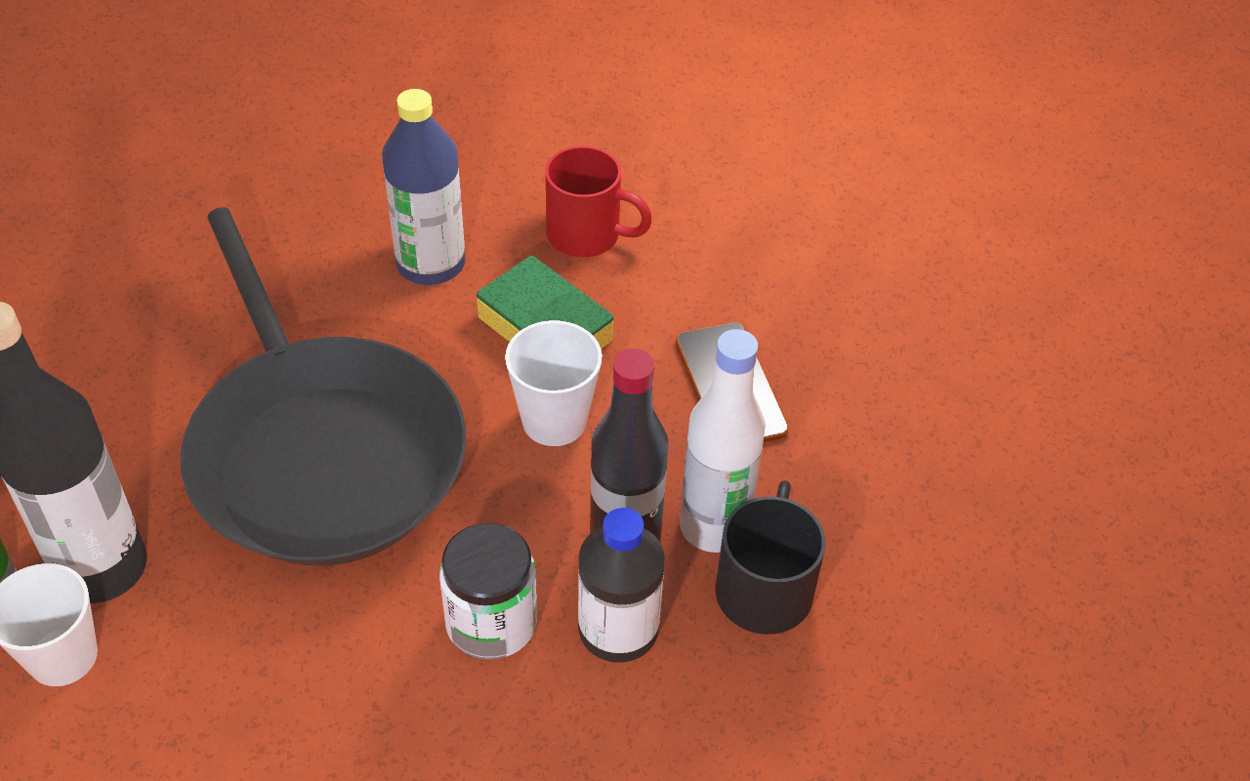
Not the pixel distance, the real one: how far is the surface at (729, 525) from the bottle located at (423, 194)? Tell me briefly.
approx 0.43 meters

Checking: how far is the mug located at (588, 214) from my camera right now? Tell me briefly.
Estimated at 1.43 meters.

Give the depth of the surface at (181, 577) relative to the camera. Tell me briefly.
It's roughly 1.23 meters from the lens.

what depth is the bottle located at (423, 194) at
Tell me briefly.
That's 1.36 meters.

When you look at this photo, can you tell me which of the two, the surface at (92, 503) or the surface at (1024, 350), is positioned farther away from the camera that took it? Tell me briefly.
The surface at (1024, 350) is farther.

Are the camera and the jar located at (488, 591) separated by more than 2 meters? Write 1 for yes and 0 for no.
0

